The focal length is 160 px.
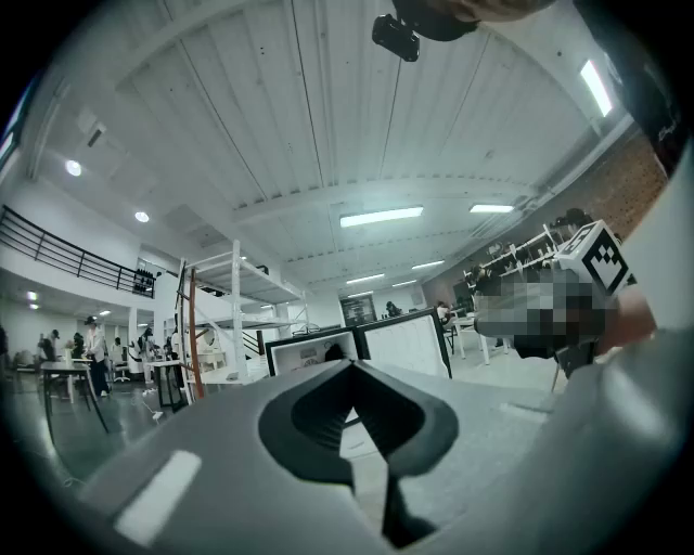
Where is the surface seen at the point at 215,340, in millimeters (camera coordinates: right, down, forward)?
(-3498, 1663, 3465)

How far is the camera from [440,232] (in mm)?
3717

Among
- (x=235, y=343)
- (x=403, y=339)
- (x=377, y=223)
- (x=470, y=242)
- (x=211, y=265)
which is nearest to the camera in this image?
(x=403, y=339)

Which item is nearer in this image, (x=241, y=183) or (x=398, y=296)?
(x=241, y=183)

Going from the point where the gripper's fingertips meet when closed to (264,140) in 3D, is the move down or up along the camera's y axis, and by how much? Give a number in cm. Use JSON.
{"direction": "up", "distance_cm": 131.7}

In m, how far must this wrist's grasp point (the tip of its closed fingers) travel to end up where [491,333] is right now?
0.156

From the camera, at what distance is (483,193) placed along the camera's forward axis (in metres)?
2.183

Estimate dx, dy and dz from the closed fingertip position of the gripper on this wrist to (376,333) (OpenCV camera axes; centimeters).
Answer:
(12.7, 20.4, 62.1)

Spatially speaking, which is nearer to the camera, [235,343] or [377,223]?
[235,343]

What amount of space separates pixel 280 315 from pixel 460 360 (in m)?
3.519

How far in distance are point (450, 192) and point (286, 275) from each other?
372.4 centimetres

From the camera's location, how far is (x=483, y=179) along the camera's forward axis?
2017 millimetres

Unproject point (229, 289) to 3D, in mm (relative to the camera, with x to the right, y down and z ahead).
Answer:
(-1393, 139, 1678)

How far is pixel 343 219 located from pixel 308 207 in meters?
0.465

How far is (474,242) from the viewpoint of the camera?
162.43 inches

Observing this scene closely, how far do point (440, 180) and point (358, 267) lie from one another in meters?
3.299

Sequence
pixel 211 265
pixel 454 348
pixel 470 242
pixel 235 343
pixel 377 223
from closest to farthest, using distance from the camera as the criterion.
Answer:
pixel 235 343 < pixel 211 265 < pixel 377 223 < pixel 454 348 < pixel 470 242

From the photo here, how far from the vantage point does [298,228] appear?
261.3cm

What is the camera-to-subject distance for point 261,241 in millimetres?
2638

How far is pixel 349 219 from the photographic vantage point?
2.052 m

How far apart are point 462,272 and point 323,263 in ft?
14.090

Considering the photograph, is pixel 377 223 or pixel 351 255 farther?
pixel 351 255

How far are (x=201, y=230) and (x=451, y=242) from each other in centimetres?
640.7

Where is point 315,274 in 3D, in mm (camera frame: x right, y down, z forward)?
(-986, -103, 4861)

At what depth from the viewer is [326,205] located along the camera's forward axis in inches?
87.77

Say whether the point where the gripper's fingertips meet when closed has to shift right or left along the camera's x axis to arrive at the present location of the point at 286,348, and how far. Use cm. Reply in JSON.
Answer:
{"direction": "left", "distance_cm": 33.3}

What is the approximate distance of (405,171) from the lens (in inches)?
71.87
